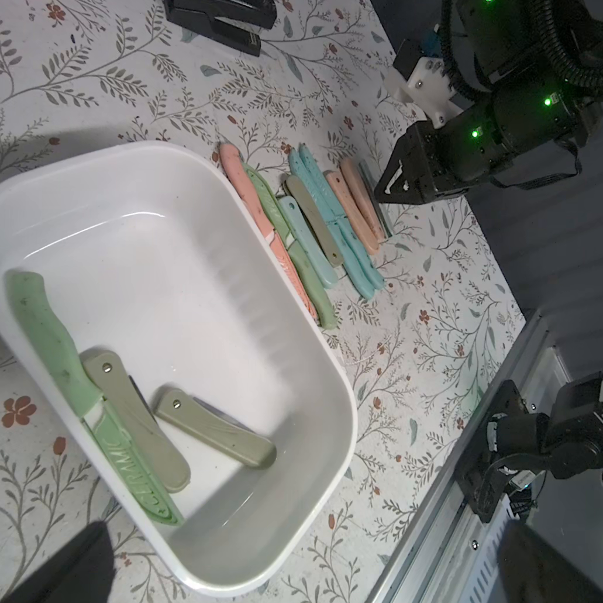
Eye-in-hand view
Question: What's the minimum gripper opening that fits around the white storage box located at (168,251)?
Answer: It measures about 6.4 inches.

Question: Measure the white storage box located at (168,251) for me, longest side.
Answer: Around 9.7 inches, longest side.

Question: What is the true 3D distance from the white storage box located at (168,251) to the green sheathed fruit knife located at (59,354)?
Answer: Roughly 4.2 inches in a straight line.

